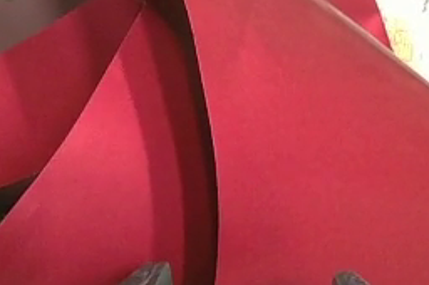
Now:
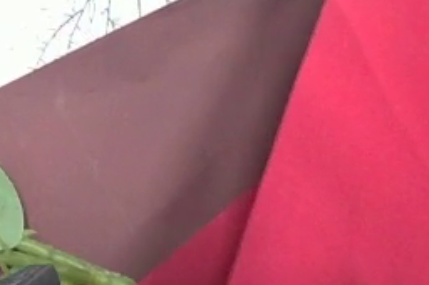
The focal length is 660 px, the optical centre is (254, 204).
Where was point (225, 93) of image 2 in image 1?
out of view
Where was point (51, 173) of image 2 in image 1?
out of view
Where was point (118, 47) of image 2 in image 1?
out of view
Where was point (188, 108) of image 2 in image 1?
out of view
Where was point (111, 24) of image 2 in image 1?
out of view
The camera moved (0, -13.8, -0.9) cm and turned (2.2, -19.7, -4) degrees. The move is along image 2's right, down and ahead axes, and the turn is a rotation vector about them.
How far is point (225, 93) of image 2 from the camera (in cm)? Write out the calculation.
Match in image 1: out of view, so can't triangulate
Estimated depth ≈ 22.8 cm
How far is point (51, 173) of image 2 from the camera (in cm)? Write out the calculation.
Match in image 1: out of view, so can't triangulate
Estimated depth ≈ 21.0 cm
